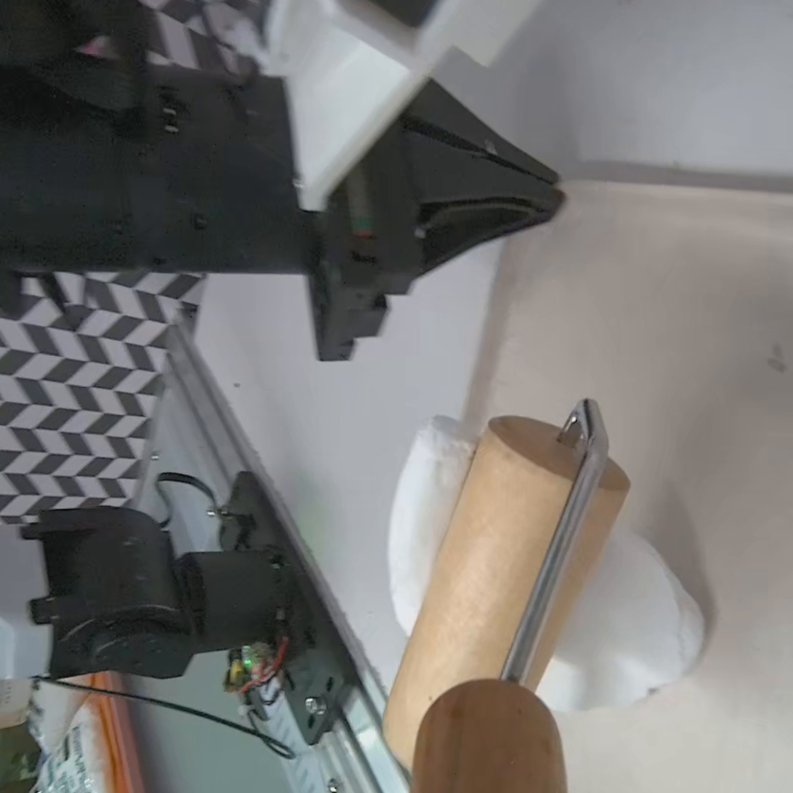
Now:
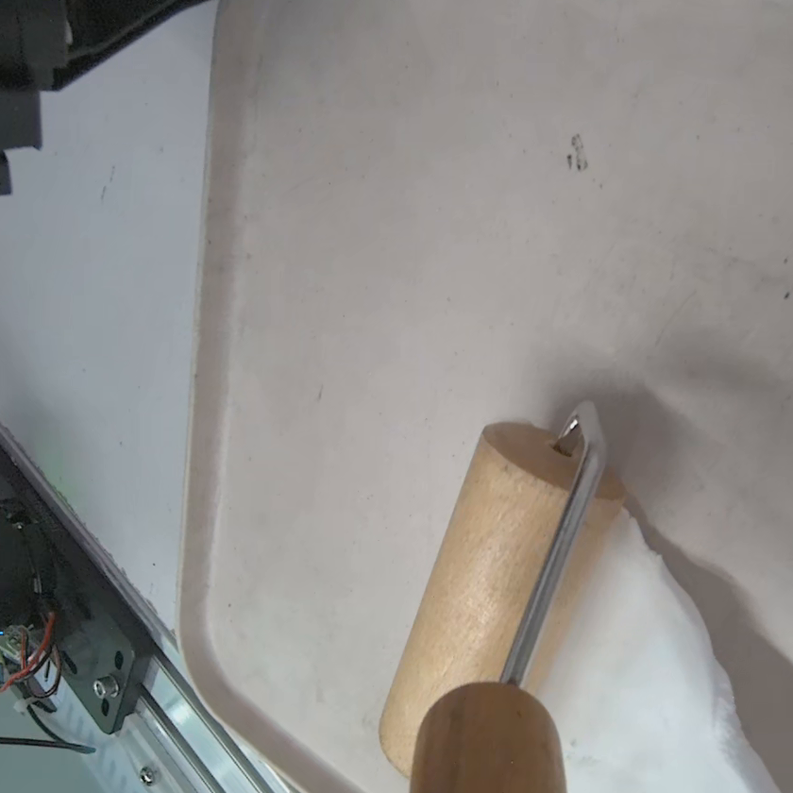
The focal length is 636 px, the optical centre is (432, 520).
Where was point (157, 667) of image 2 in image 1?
[356, 696]
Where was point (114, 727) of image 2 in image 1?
[314, 740]
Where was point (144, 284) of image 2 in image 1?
[406, 404]
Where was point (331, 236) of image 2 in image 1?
[557, 389]
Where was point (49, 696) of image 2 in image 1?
[266, 706]
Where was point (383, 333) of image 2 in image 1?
hidden
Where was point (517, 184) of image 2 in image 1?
[709, 370]
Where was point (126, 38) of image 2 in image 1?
[438, 254]
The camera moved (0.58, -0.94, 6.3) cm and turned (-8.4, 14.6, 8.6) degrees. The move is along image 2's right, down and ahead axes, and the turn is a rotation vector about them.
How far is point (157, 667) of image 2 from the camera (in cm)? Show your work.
In image 1: (356, 696)
Lens distortion: small, but non-square pixels can throw off triangulation
Estimated depth ≈ 31.9 cm
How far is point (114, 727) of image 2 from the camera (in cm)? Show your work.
In image 1: (314, 740)
Lens distortion: small, but non-square pixels can throw off triangulation
Estimated depth ≈ 33.6 cm
